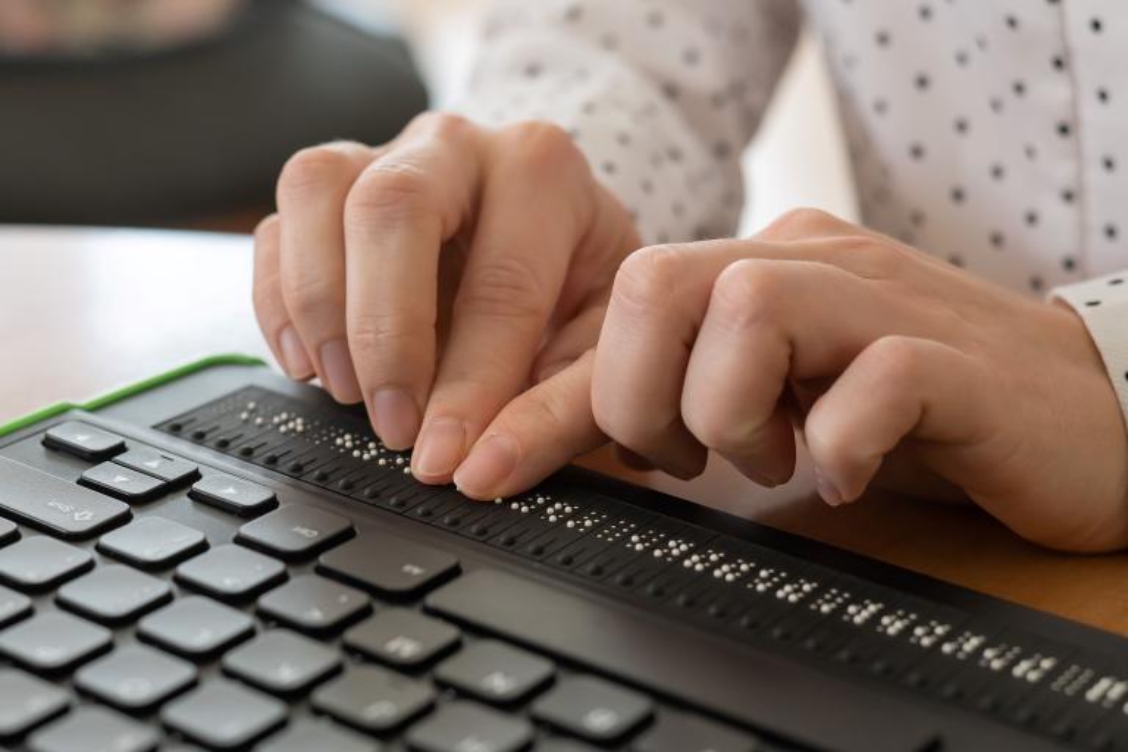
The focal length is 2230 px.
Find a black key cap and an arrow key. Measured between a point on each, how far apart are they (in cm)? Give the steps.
Black key cap: at (388, 564), depth ≈ 37.3 cm
Arrow key: at (122, 482), depth ≈ 40.1 cm
Offset in the image plane ≈ 5.1 cm
Depth offset = 40.1 - 37.3 = 2.8 cm
Total distance = sqrt(offset in the image plane^2 + depth offset^2) = sqrt(5.1^2 + 2.8^2) = 5.8 cm
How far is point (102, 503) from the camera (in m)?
0.393
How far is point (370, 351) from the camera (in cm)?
43.3
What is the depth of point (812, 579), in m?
0.376
